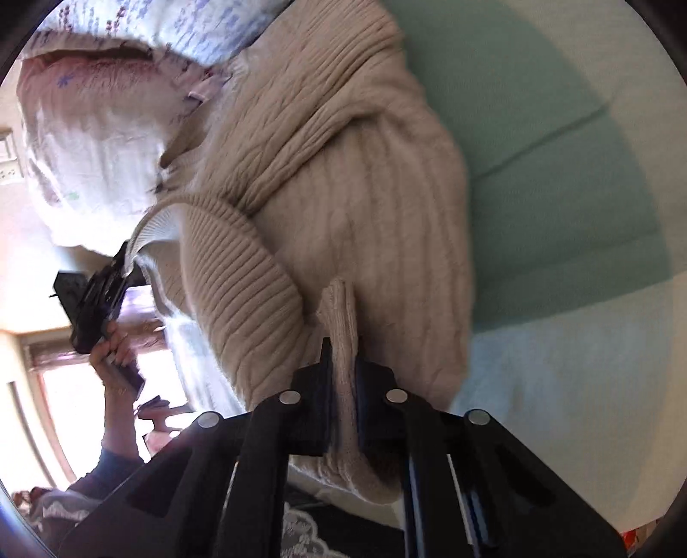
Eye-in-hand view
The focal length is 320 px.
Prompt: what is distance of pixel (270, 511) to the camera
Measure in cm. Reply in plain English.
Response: Seen from the camera, pixel (270, 511) lies at a depth of 4.5cm.

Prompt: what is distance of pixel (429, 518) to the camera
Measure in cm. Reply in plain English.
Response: Seen from the camera, pixel (429, 518) lies at a depth of 4.1cm.

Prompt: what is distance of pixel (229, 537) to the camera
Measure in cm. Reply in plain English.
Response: Seen from the camera, pixel (229, 537) lies at a depth of 3.8cm.

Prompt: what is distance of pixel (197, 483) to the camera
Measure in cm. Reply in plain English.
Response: Seen from the camera, pixel (197, 483) lies at a depth of 4.8cm.

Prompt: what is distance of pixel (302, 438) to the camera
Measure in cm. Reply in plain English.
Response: Seen from the camera, pixel (302, 438) lies at a depth of 6.7cm.

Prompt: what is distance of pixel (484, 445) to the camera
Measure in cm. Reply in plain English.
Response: Seen from the camera, pixel (484, 445) lies at a depth of 5.9cm.

